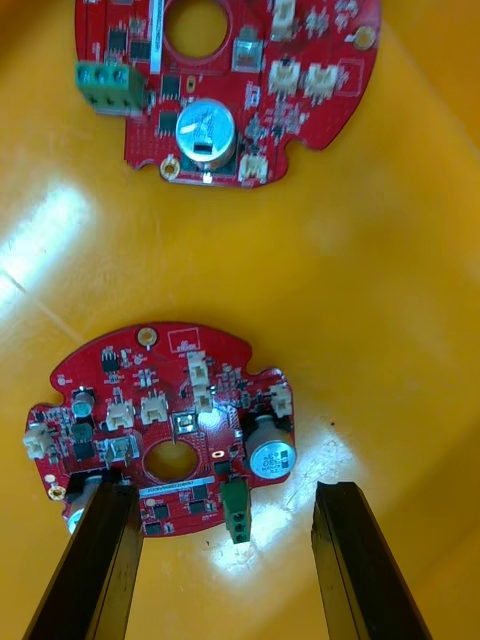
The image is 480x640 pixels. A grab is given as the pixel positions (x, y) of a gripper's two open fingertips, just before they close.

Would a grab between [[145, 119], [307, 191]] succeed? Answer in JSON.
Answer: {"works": true}

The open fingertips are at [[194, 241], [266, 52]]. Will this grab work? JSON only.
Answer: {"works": true}

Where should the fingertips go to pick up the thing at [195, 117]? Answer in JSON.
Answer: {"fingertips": [[214, 212], [244, 81]]}

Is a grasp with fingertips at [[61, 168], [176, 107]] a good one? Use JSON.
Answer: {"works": false, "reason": "slips"}

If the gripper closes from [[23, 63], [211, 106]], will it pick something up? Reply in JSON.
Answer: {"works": false, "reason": "blocked"}

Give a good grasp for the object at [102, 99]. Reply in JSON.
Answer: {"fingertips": [[114, 36], [118, 149]]}

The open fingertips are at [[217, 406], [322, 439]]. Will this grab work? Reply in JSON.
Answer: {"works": true}

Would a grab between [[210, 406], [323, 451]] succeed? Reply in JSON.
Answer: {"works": true}

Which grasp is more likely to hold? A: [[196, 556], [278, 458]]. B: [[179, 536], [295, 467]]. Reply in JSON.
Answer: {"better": "B", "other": "blocked"}

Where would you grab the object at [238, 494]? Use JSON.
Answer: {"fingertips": [[194, 508], [275, 499]]}

